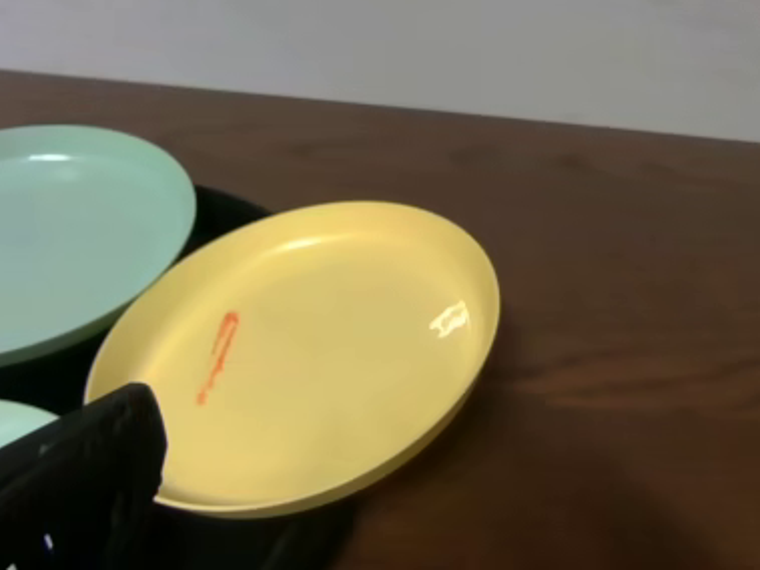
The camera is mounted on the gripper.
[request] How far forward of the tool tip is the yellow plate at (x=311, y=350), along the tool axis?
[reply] 18.8 centimeters
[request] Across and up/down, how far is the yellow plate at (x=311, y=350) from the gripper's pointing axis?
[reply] 8.1 centimeters to the left, then 12.5 centimeters down
